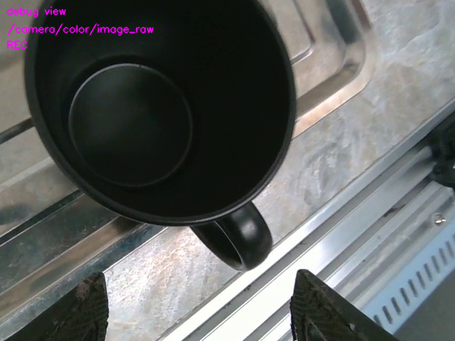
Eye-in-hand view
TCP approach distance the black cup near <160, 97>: 0.105 m
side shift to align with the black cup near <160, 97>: 0.021 m to the left
